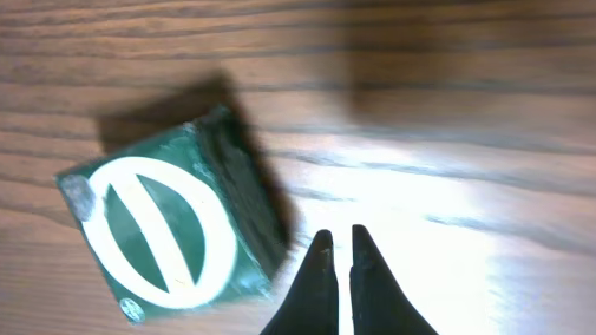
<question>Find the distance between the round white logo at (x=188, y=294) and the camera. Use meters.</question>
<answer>0.131 meters</answer>
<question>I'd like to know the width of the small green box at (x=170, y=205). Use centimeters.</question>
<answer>6.4 centimeters</answer>
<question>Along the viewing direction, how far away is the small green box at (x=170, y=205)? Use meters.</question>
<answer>0.124 meters</answer>
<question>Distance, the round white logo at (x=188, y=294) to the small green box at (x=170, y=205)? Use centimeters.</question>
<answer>3.3 centimeters</answer>
